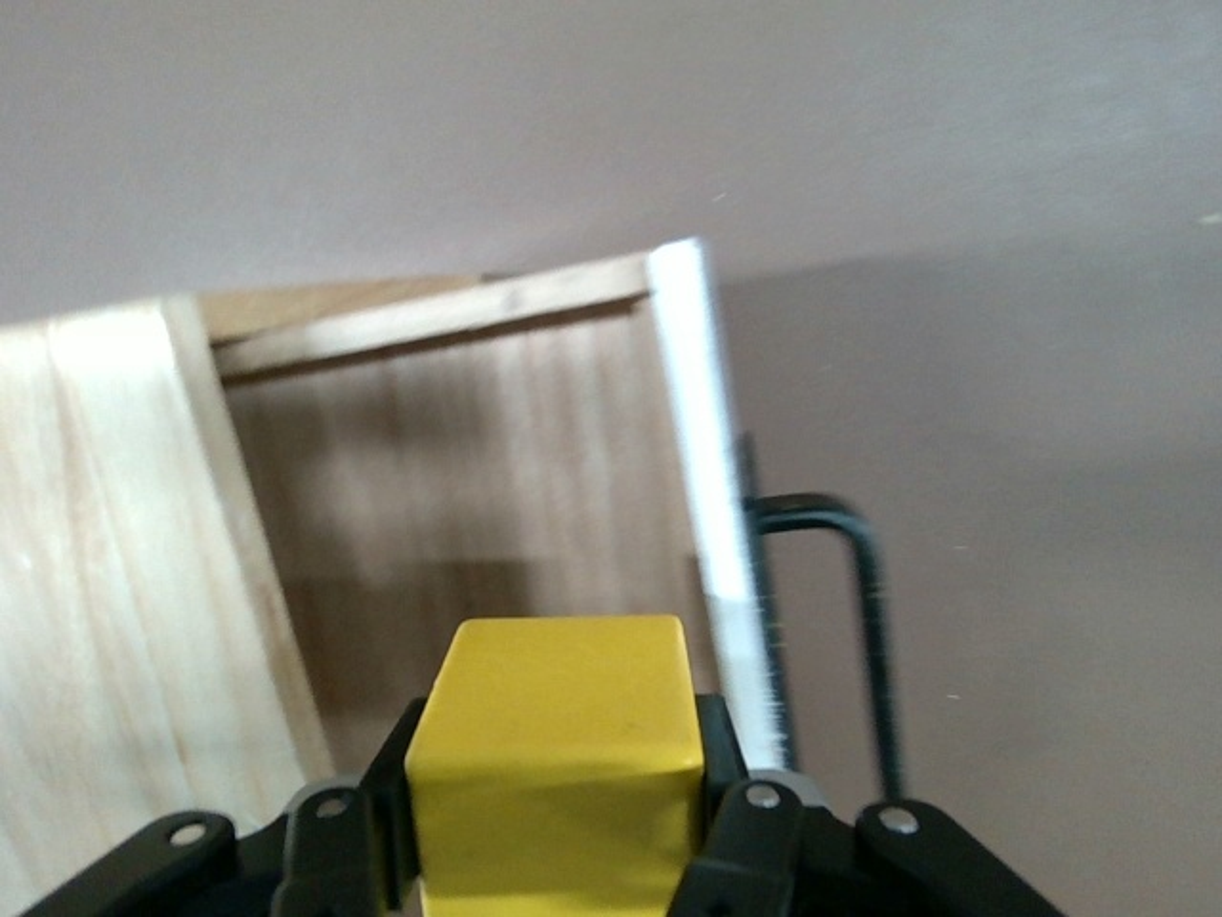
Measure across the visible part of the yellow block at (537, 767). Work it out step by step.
Physical span ~ 5.0 cm
Endpoints: (407, 767), (701, 767)
Span in pixels = 701 - 407 = 294 px
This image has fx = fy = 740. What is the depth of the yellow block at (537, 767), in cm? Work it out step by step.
Distance from the camera = focal length * physical span / span in pixels = 740 * 5.0 / 294 = 12.6 cm
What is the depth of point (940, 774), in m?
0.38
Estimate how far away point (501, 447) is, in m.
0.22
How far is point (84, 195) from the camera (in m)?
0.39
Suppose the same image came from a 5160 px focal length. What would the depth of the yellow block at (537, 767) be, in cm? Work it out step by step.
Distance from the camera = focal length * physical span / span in pixels = 5160 * 5.0 / 294 = 87.8 cm
